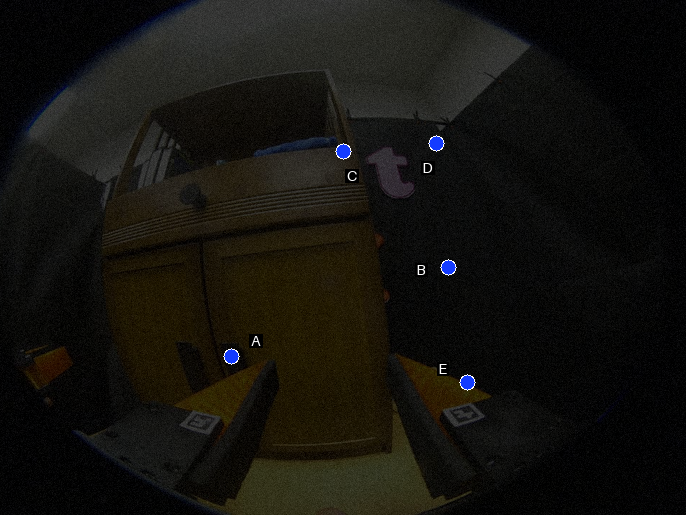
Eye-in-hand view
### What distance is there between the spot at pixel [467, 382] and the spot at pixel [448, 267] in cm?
66.6

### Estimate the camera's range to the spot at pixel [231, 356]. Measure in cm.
28.8

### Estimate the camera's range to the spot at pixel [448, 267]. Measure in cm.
95.6

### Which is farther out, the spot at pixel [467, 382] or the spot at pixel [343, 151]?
spot at pixel [467, 382]

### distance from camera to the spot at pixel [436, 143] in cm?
107.6

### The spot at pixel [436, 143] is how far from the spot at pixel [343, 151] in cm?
101.3

